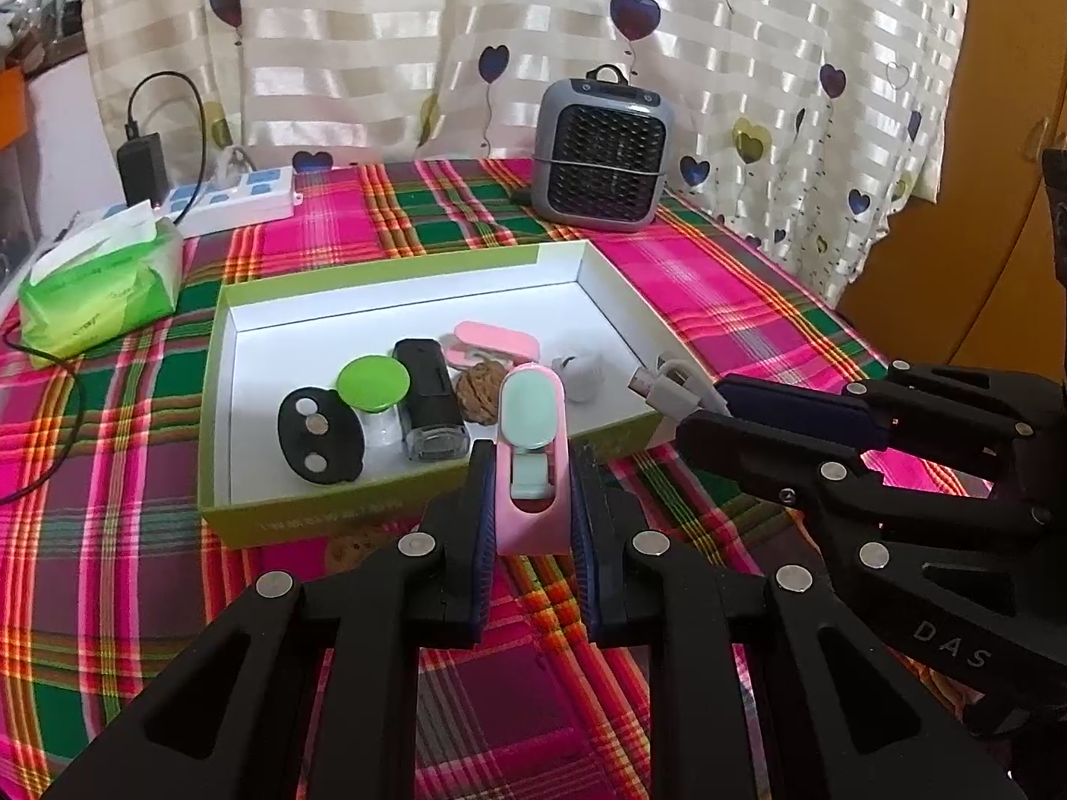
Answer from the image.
1. What depth does the camera see the black oval disc at?
18.3 cm
2. What's the range from the camera to the black case at pixel (x=428, y=403)?
20.7 cm
3. nearer the camera? the white ball or the green-lidded jar
The green-lidded jar
4. closest to cam between the pink case at pixel (x=497, y=343) and the green-and-white box?
The pink case
5. Along whichever side is longest, how long is the green-lidded jar?
4.0 cm
6. which is deeper the grey mini heater or the walnut
The grey mini heater
